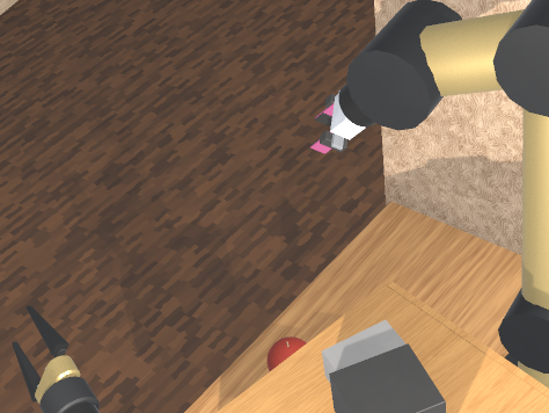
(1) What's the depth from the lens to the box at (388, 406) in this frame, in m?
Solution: I'd estimate 0.91 m.
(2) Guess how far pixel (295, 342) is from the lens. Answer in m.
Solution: Around 1.40 m.
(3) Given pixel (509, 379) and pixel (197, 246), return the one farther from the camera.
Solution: Looks like pixel (197, 246).
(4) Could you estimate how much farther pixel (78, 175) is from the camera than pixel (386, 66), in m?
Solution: I'd say 1.81 m.
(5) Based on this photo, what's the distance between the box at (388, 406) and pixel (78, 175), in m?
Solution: ~2.09 m
